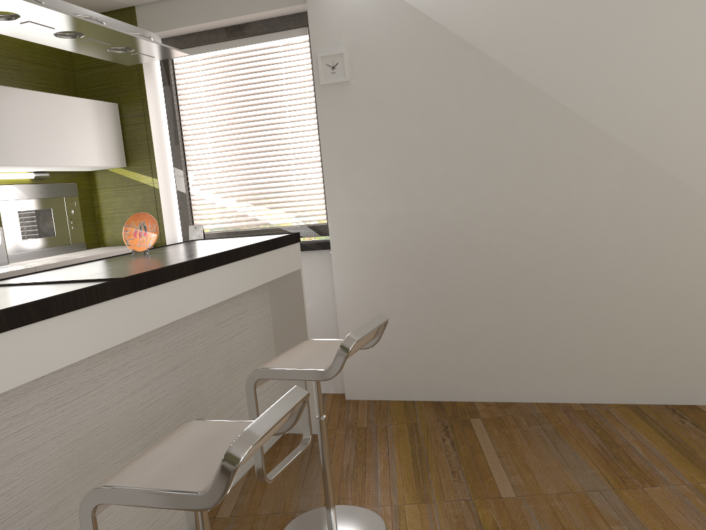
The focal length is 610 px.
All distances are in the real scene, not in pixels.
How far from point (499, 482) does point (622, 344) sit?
121 centimetres

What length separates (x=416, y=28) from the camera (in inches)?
136

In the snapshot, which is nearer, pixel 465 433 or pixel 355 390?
pixel 465 433

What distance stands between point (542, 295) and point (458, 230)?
1.98 ft

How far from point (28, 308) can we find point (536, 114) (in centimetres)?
273

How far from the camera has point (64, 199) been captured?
4117mm

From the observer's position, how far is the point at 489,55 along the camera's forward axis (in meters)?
3.37

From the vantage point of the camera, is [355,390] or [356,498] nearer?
[356,498]

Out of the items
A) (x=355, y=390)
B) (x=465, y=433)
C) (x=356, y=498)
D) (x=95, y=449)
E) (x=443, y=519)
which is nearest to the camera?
(x=95, y=449)

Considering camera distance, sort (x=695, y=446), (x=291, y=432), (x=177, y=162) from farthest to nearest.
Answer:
1. (x=177, y=162)
2. (x=291, y=432)
3. (x=695, y=446)

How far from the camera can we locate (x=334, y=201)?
376cm

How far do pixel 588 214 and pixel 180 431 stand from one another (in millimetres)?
2546

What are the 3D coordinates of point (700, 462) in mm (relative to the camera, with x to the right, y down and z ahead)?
(1536, 874, 2706)

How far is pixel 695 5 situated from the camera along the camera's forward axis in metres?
3.05

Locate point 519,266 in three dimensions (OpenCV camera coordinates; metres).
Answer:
(0.95, 0.01, 3.49)

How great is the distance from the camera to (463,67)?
3420 mm

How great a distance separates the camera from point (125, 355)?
2215mm

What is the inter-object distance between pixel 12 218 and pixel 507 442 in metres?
3.14

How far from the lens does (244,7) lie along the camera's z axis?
386 cm

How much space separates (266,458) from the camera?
3169mm

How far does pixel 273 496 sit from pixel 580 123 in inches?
96.8

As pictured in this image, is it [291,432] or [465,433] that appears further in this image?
[291,432]

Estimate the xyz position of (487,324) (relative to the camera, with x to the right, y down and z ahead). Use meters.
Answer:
(0.79, 0.35, 3.59)
